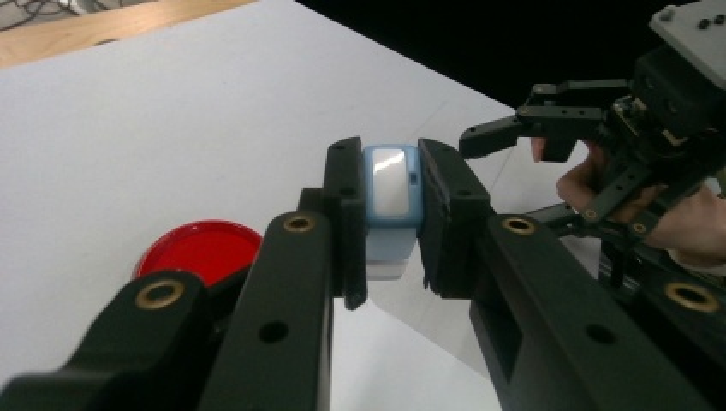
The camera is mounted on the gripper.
**Length of the straight line joining the shallow round red dish near (201,252) and the spot at pixel (81,38)?**
33.7 cm

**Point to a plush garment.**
I can't tell, because I don't see any plush garment.

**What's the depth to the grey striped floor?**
There isn't a grey striped floor in this view.

